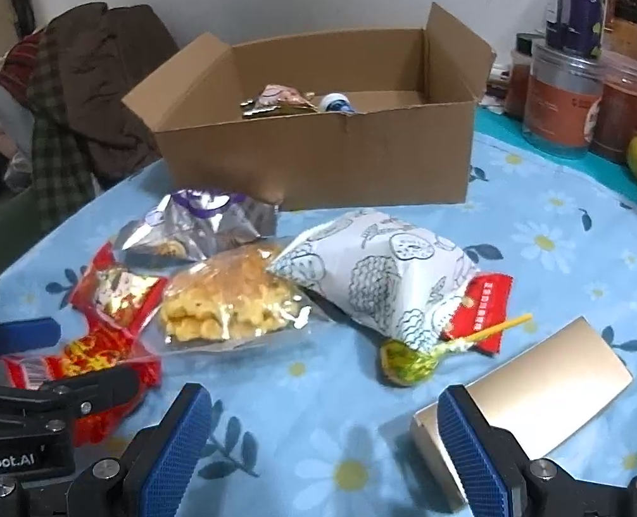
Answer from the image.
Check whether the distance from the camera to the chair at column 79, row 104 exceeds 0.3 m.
yes
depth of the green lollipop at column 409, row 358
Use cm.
17.6
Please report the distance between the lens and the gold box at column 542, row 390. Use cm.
13.8
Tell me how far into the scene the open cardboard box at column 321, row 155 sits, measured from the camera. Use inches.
10.4
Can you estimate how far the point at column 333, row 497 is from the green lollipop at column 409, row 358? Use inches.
2.9
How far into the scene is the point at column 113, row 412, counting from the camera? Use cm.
17.5
